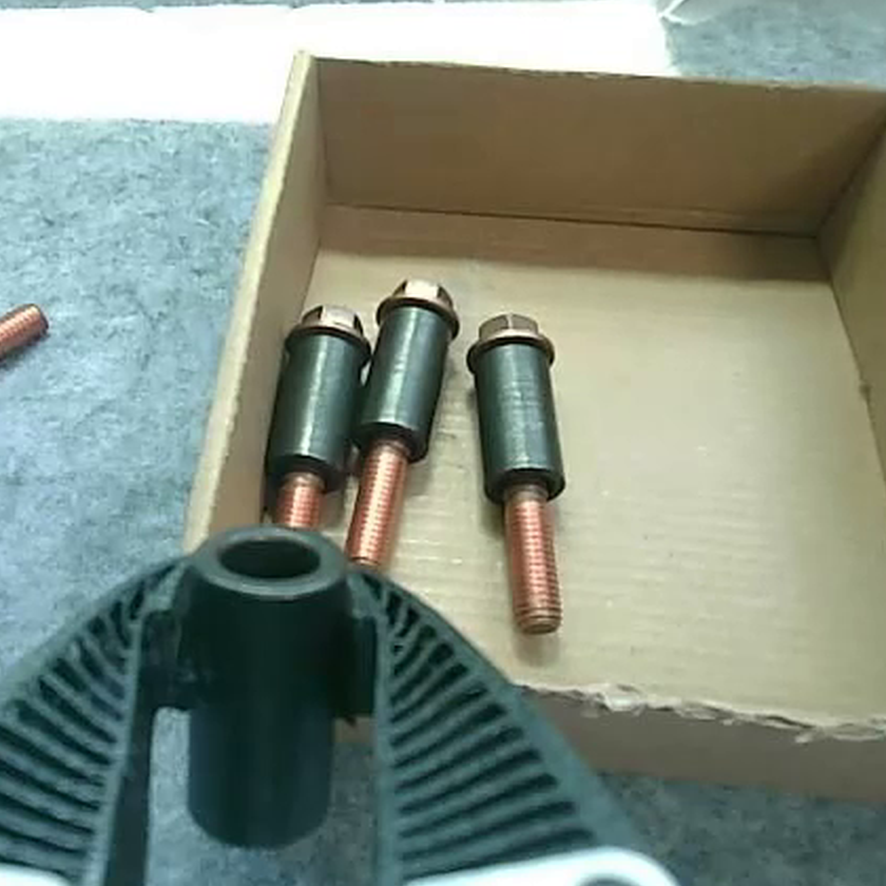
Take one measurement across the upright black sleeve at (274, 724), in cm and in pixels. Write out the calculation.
Actual span ≈ 4.0 cm
Edges: (274, 528), (274, 846)
Apparent span = 846 - 528 = 318 px
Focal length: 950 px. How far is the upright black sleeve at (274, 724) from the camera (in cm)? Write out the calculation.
Depth = focal length * actual span / apparent span = 950 * 4.0 / 318 = 11.9 cm
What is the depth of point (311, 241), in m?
0.25
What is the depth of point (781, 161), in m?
0.24
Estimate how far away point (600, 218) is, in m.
0.27
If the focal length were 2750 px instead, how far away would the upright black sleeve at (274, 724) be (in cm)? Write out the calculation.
Depth = focal length * actual span / apparent span = 2750 * 4.0 / 318 = 34.6 cm
